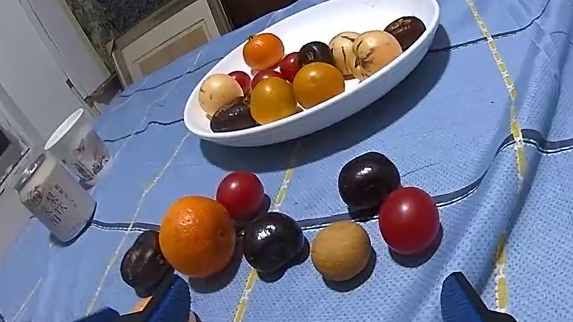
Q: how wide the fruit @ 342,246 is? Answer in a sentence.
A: In reality, the fruit @ 342,246 is 29 mm wide.
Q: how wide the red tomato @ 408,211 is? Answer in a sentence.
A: In reality, the red tomato @ 408,211 is 27 mm wide.
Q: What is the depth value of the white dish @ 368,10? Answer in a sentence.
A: From the look of it, the white dish @ 368,10 is 373 mm from the camera.
